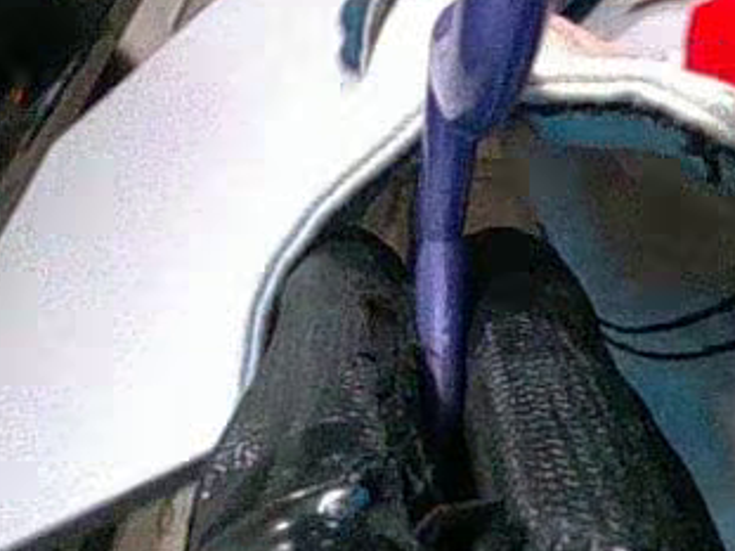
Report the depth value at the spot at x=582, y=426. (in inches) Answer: The depth is 2.5 in.
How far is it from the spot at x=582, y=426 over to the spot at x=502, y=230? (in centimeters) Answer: 2.7 cm or so.
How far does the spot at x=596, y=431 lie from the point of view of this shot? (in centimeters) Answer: Its depth is about 6.4 cm.
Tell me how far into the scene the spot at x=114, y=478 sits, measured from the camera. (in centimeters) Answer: 56.1 cm from the camera.
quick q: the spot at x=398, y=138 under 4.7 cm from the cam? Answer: no
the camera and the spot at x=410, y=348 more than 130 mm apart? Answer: no
